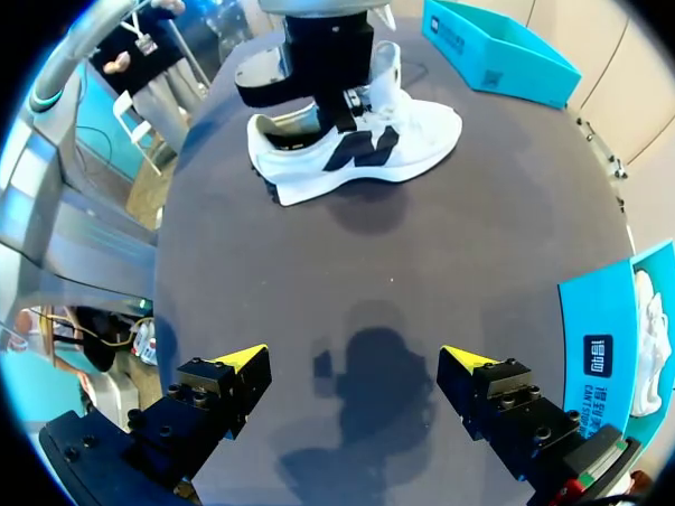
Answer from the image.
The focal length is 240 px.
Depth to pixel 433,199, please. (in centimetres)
28.8cm

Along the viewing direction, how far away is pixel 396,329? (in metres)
0.251m

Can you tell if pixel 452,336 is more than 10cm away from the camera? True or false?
true

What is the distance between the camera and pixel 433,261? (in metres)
0.266m

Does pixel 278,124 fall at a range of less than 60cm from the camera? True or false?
true

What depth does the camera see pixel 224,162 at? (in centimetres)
36.9cm

